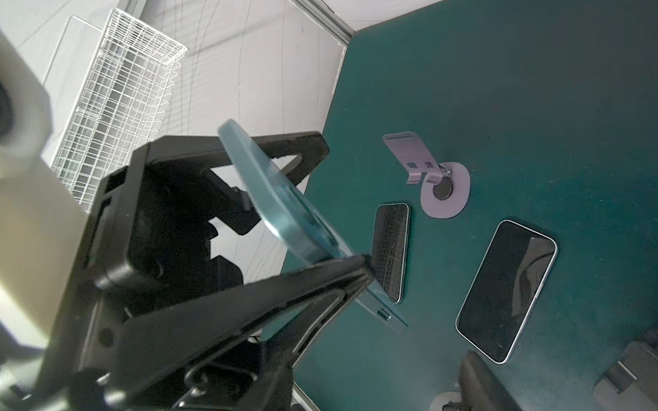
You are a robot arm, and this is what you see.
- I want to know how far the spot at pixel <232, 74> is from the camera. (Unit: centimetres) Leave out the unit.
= 65.9
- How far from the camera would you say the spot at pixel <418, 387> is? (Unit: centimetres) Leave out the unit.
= 41.1
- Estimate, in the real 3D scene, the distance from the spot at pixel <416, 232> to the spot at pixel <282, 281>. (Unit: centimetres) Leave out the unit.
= 38.6
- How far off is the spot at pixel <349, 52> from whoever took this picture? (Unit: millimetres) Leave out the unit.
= 753
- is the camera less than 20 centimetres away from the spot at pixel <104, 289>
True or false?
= true
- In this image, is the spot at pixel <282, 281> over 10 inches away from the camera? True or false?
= false
